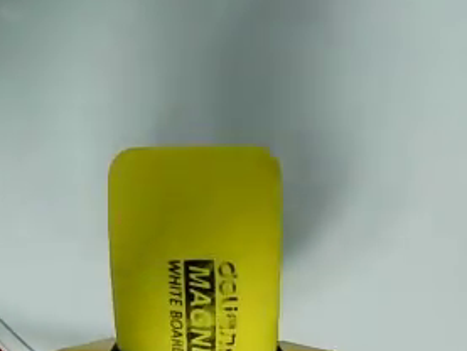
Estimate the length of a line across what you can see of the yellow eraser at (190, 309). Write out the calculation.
Actual size ~ 4.3 cm
Edges: (115, 309), (277, 309)
Apparent size = 277 - 115 = 162 px
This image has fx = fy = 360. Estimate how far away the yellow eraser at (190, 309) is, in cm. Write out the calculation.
Distance = focal length * actual size / apparent size = 360 * 4.3 / 162 = 9.6 cm
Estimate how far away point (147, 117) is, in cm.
17.1
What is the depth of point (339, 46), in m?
0.167
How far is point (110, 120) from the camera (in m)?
0.172
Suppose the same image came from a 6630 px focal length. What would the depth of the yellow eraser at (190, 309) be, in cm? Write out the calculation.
Distance = focal length * actual size / apparent size = 6630 * 4.3 / 162 = 176.0 cm
